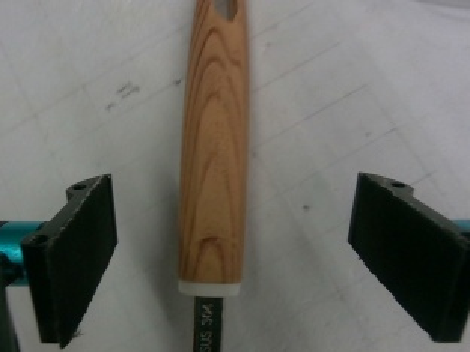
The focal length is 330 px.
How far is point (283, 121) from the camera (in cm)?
11.8
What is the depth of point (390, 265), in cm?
7.8
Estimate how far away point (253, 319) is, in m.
0.110
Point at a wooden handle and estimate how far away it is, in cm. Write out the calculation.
Position in the image: (216, 125)
Opposite edges: (182, 140), (245, 142)
Size in pixels = sqrt((245 - 182)^2 + (142 - 140)^2) = 63 px
Real size ≈ 2.1 cm
Distance = focal length * real size / size in pixels = 330 * 2.1 / 63 = 11.0 cm
